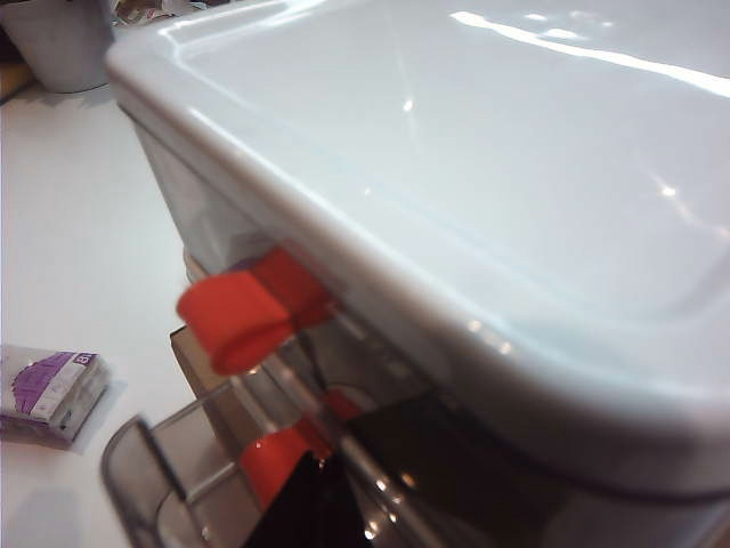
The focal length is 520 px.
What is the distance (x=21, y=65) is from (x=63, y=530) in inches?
32.14

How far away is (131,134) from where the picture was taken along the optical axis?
670 millimetres

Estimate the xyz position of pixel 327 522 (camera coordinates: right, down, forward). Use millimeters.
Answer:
(-7, 39, 81)

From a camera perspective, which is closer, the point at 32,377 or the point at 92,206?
the point at 32,377

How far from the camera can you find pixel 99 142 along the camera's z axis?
0.658 metres

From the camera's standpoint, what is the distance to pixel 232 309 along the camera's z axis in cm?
8.7

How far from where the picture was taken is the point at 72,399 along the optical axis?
12.75 inches

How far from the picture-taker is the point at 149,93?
9.9 cm

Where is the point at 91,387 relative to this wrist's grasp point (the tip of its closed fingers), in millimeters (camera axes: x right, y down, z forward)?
(-175, 39, 247)

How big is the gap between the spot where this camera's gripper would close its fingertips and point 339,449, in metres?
0.013

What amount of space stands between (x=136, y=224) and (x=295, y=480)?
19.12 inches

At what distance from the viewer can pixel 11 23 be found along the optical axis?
0.718 meters

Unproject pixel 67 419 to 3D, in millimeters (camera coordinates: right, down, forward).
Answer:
(-187, 91, 321)

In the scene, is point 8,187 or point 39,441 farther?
point 8,187

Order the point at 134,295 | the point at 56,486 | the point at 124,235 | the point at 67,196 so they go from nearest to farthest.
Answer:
the point at 56,486 < the point at 134,295 < the point at 124,235 < the point at 67,196

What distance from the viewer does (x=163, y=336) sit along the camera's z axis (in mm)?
394

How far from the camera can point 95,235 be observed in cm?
50.3

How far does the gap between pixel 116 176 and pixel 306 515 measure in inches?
23.42

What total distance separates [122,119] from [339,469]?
74.5cm

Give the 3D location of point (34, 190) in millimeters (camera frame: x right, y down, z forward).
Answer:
(-373, -91, 577)

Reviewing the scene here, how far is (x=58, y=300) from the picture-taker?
17.08 inches

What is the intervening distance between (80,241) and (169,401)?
23.7 cm

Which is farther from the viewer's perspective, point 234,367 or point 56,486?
point 56,486

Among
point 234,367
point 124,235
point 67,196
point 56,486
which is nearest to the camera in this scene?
point 234,367

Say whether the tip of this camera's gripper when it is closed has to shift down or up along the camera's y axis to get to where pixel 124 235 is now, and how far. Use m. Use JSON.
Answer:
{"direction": "up", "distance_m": 0.072}
